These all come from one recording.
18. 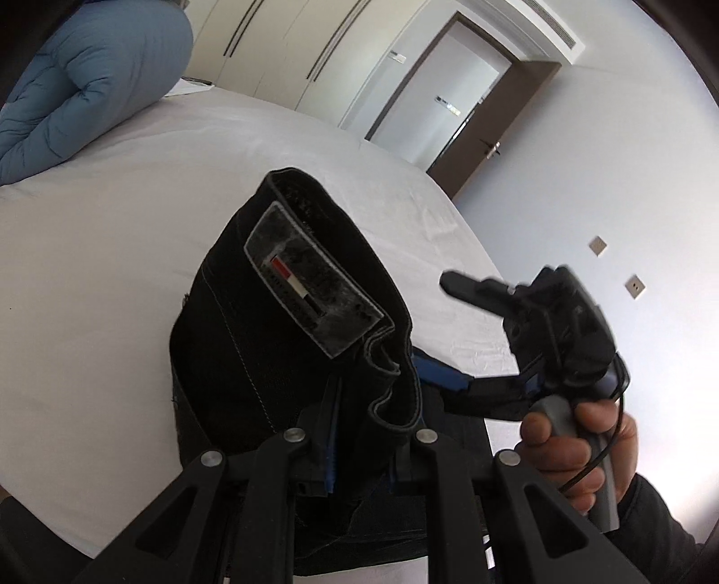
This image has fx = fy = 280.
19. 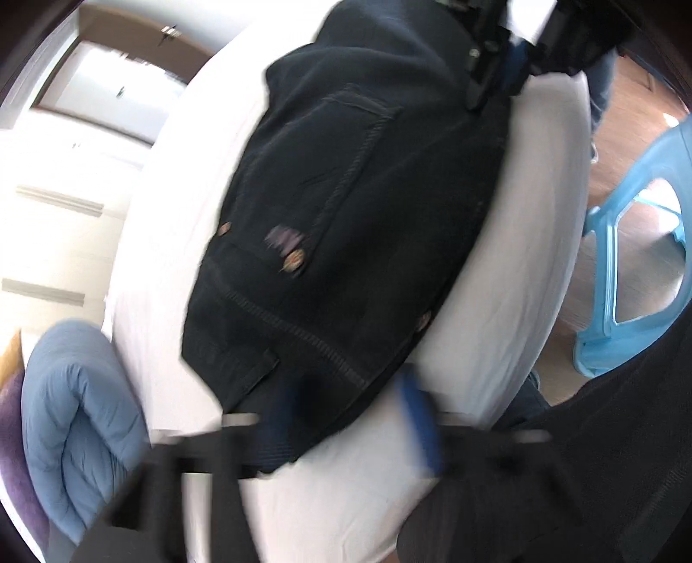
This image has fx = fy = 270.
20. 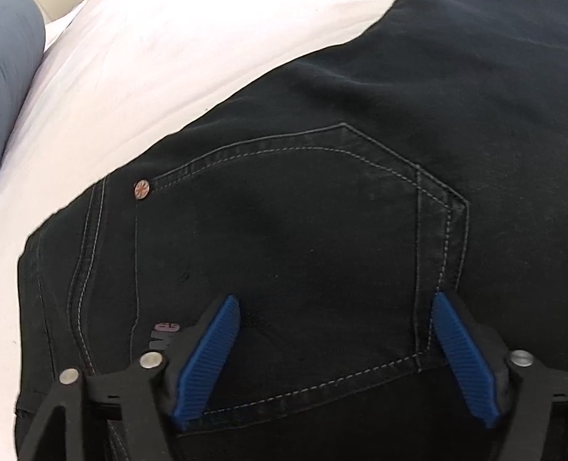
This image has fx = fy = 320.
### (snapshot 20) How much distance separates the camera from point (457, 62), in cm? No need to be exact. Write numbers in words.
Thirteen centimetres

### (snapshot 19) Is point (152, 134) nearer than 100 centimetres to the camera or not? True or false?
False

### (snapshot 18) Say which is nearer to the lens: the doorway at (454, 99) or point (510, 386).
Point (510, 386)

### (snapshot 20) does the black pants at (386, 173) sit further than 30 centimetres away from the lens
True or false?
False

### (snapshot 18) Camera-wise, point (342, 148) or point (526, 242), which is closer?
Point (342, 148)

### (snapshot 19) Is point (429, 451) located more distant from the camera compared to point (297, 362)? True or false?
False

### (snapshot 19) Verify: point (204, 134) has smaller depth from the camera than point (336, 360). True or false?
False

